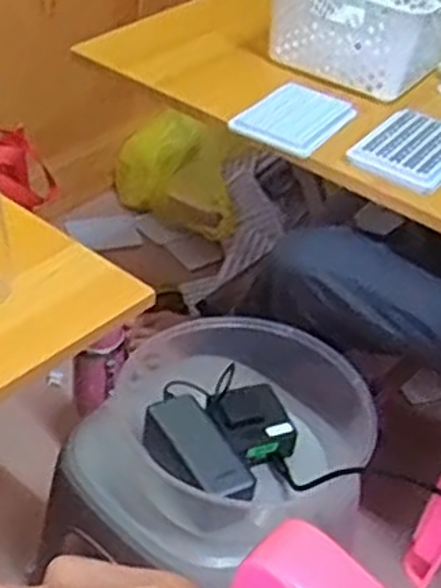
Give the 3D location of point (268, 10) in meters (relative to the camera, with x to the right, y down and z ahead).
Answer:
(0.056, -0.341, 1.058)

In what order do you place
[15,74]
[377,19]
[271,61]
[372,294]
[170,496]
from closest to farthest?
[170,496]
[372,294]
[377,19]
[271,61]
[15,74]

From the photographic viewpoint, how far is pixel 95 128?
165.0 cm

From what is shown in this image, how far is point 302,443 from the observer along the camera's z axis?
84.6cm

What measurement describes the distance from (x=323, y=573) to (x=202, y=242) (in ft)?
3.769

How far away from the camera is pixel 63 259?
0.721 meters

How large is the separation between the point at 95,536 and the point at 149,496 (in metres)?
0.085

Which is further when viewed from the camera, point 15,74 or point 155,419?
point 15,74

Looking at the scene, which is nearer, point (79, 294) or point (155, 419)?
point (79, 294)

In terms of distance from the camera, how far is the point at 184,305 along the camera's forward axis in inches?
55.56

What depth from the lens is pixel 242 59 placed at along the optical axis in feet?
3.752

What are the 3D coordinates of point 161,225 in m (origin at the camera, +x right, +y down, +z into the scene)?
(-0.120, -0.134, 1.679)

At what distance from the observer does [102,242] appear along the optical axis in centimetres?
168.7

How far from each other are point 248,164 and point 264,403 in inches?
33.14

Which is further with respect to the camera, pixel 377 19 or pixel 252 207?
pixel 252 207

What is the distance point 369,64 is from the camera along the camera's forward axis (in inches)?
40.87

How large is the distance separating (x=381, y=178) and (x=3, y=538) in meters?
0.699

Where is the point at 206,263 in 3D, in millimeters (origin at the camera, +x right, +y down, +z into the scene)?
(-29, -56, 1619)

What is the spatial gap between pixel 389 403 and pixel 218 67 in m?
0.593

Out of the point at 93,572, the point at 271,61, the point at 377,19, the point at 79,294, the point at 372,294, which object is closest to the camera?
the point at 93,572

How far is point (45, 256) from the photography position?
71.5 centimetres

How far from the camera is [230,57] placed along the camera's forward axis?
1158 millimetres

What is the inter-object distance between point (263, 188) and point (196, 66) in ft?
1.511
